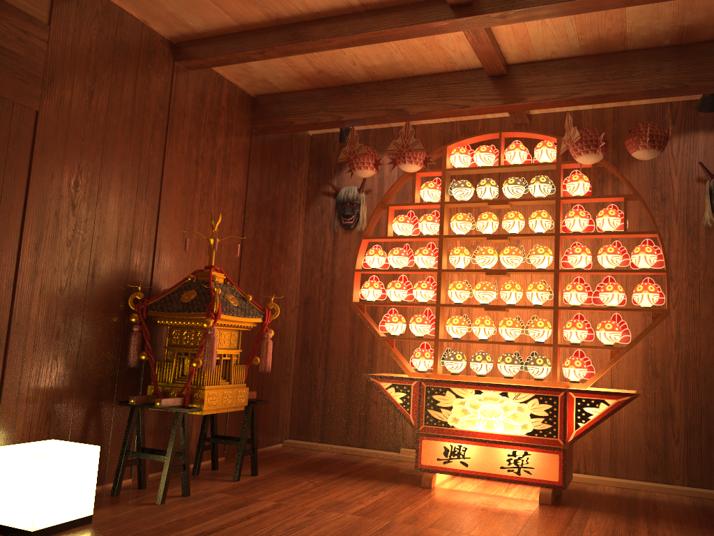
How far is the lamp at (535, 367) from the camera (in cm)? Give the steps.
Edge pixels: (527, 357), (548, 374)
True span ~ 16.2 cm
Apparent span = sqrt((548 - 527)**2 + (374 - 357)**2) = 27 px
Focal length ~ 620 px
Depth = focal length * true span / apparent span = 620 * 16.2 / 27 = 372.0 cm
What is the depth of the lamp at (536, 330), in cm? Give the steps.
Edge pixels: (528, 320), (549, 337)
True span ~ 16.0 cm
Apparent span = sqrt((549 - 528)**2 + (337 - 320)**2) = 27 px
Depth = focal length * true span / apparent span = 620 * 16.0 / 27 = 367.4 cm
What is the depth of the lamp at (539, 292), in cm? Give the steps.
Edge pixels: (527, 299), (550, 286)
True span ~ 15.7 cm
Apparent span = sqrt((550 - 527)**2 + (299 - 286)**2) = 26 px
Depth = focal length * true span / apparent span = 620 * 15.7 / 26 = 374.4 cm
